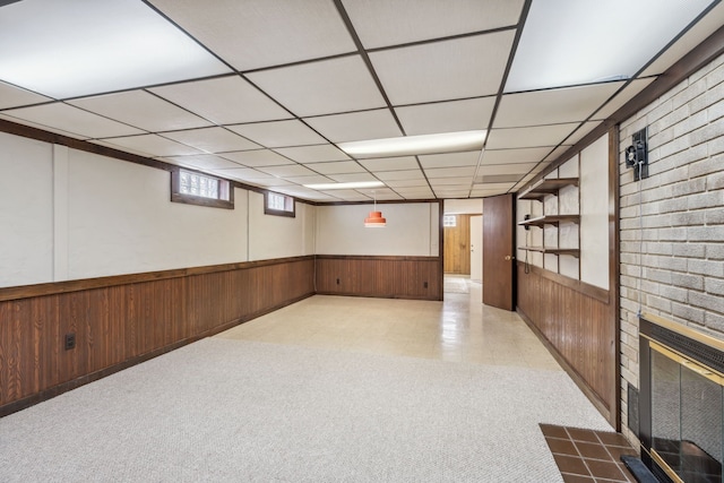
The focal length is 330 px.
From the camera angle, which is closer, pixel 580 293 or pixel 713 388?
pixel 713 388

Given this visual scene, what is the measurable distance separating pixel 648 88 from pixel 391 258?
6.00 m

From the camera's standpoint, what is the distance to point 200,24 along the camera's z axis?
54.7 inches

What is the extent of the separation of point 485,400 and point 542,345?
199cm

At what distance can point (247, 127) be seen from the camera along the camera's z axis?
2695 millimetres

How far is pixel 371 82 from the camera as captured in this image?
6.24 feet

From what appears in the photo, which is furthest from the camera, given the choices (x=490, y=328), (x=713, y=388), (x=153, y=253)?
(x=490, y=328)

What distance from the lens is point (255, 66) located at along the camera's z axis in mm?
1739

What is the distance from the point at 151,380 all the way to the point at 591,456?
145 inches

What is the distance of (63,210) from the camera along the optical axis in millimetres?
3010

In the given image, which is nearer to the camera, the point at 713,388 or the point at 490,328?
the point at 713,388

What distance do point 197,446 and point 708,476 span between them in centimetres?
276

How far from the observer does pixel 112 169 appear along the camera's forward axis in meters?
3.44

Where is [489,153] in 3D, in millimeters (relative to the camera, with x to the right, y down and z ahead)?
(1341, -930, 3475)

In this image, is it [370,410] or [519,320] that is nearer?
[370,410]

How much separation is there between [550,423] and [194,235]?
4.47 meters

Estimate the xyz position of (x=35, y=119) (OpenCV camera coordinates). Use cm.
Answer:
(-251, -94, 254)

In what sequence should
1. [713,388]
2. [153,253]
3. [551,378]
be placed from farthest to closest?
[153,253] → [551,378] → [713,388]

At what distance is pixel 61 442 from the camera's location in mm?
2219

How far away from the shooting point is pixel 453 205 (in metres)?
8.80

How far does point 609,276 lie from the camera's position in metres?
2.54

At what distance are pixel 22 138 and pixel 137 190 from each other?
3.53 feet

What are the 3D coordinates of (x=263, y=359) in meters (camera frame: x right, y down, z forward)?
(-1.13, 1.35, 3.78)
